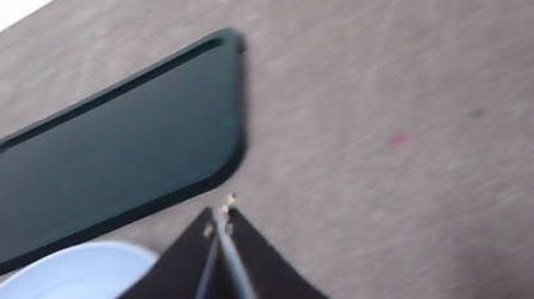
Measure the sideways offset of the light blue plate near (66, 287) from the jaws. Use cm. Format: JSON Count right as positive.
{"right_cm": -8.5}
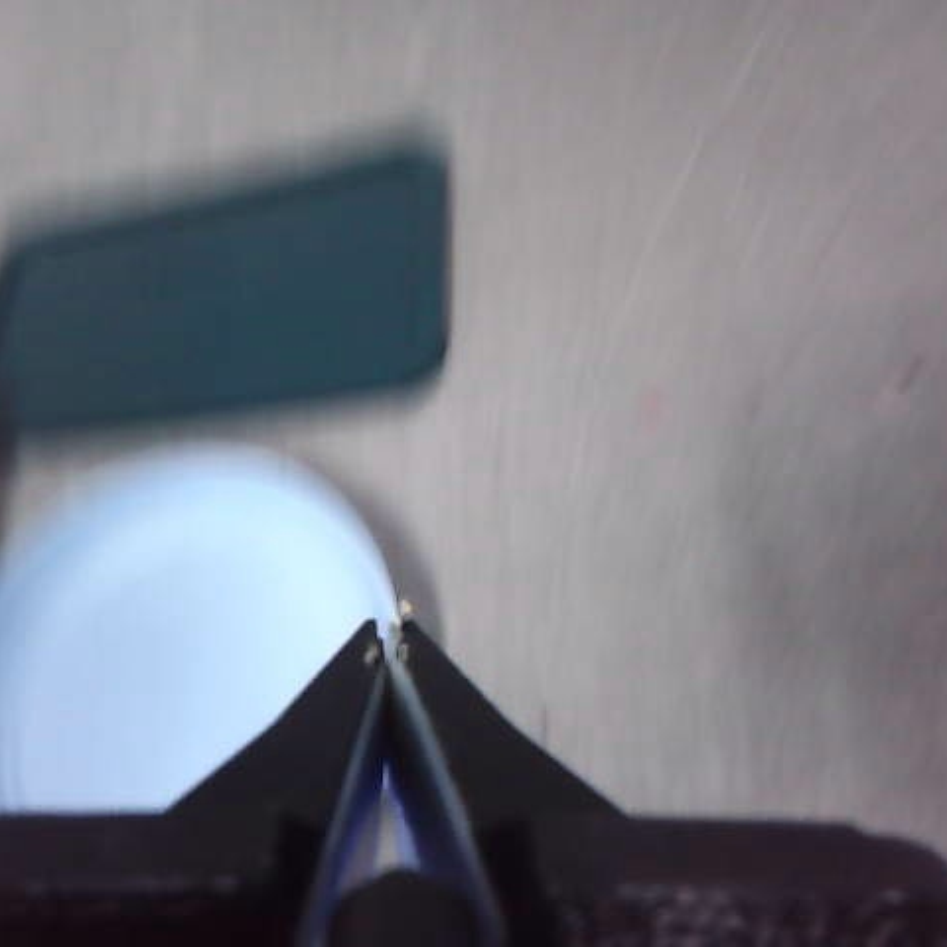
Measure the sideways offset of the light blue plate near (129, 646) from the jaws. Use cm. Format: JSON Use signs: + is right.
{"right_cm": -10.9}
